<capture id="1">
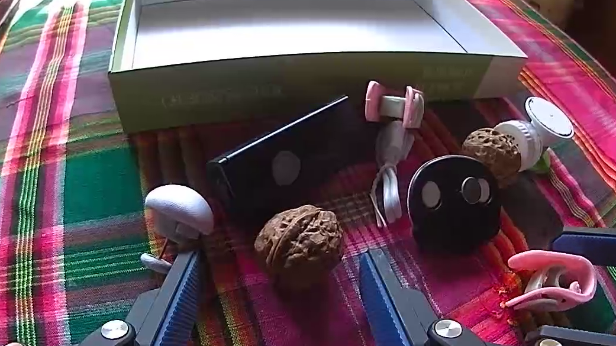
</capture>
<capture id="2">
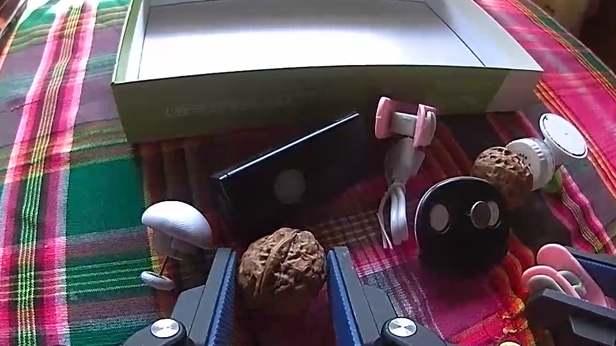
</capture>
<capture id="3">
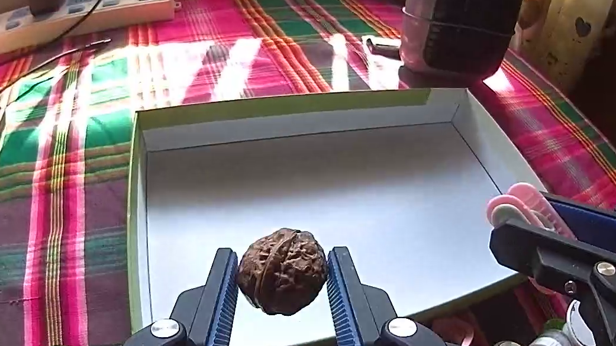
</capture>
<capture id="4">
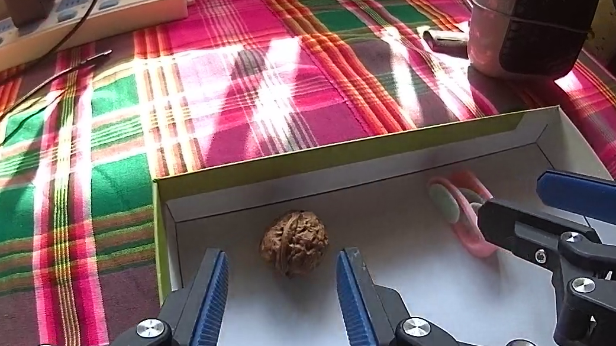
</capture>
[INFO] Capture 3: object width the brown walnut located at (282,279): 2.9 centimeters
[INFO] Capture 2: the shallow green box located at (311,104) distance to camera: 16.8 centimeters
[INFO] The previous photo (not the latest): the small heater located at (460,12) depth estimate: 27.3 centimeters
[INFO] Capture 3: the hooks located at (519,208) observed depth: 11.7 centimeters
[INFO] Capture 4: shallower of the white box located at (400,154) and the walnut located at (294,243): the walnut
